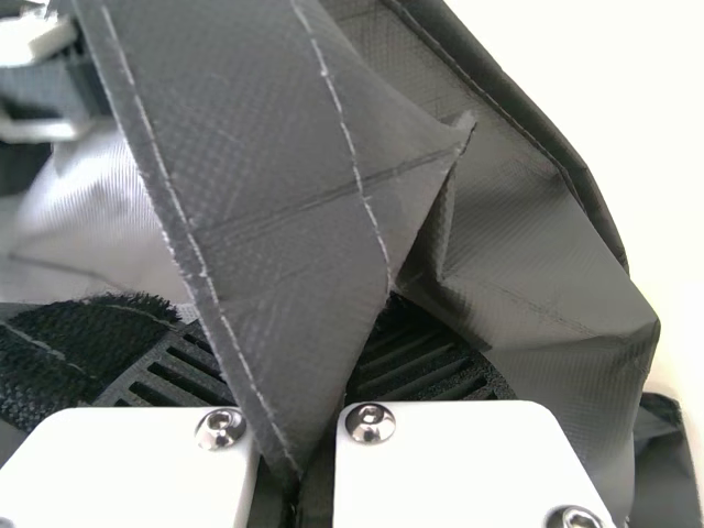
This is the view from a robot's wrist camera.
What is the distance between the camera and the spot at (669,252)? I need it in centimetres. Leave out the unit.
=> 29.8
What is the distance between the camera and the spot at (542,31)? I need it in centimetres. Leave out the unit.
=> 30.6
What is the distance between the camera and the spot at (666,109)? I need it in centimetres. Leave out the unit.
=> 31.9
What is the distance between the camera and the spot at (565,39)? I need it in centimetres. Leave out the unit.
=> 30.3
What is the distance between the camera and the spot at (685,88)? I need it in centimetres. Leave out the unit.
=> 29.4
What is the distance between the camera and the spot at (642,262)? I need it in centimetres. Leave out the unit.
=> 30.7
